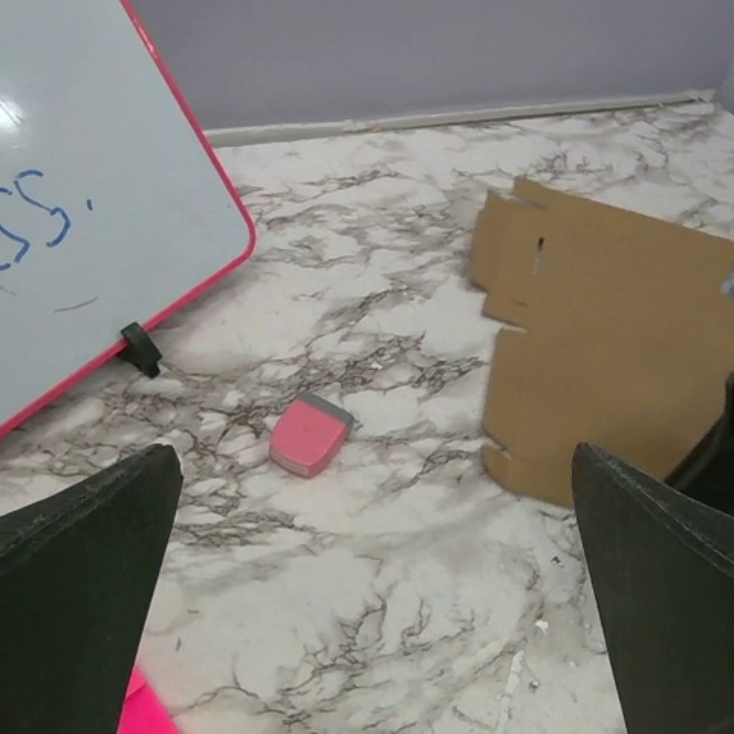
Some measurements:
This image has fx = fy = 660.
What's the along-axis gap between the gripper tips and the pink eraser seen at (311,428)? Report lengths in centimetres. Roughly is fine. 18 centimetres
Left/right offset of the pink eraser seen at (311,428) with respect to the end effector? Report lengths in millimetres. 55 millimetres left
